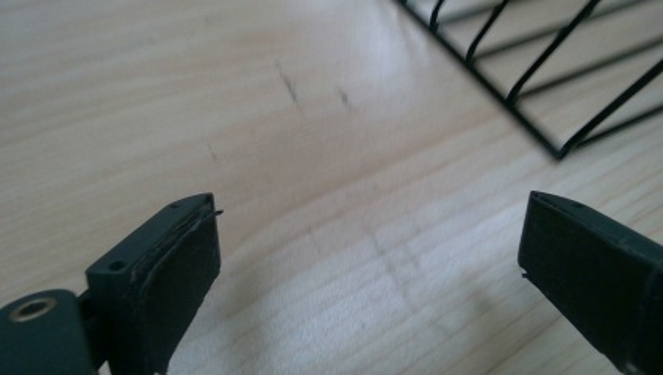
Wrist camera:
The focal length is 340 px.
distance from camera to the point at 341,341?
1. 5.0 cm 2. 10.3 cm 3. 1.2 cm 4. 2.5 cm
2
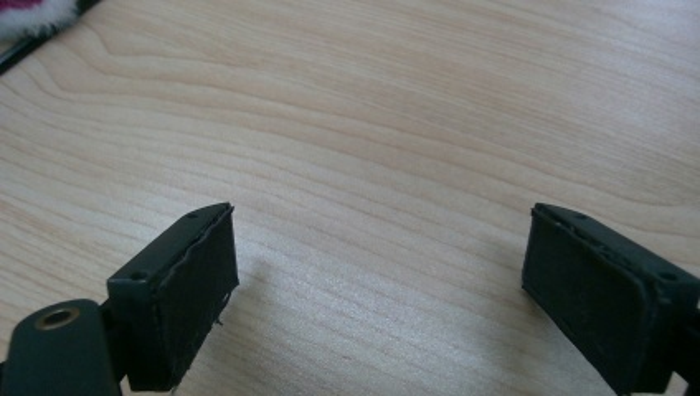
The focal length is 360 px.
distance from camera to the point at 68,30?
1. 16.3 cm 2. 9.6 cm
1
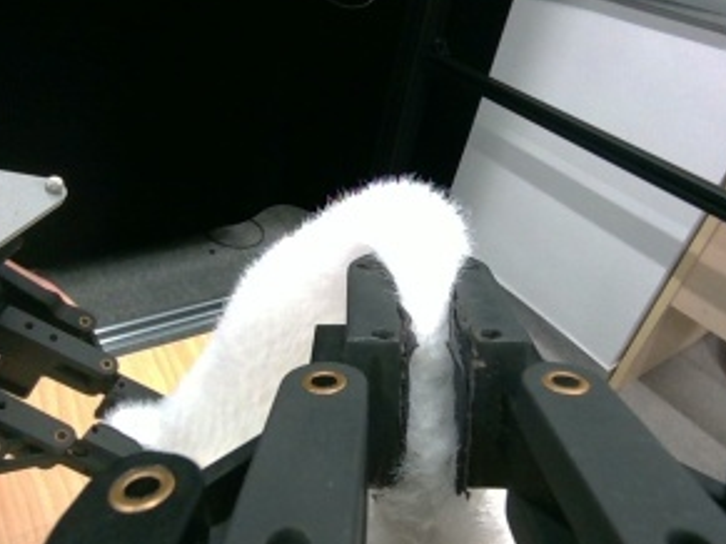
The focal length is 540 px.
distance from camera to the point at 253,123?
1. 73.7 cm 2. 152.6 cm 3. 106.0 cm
2
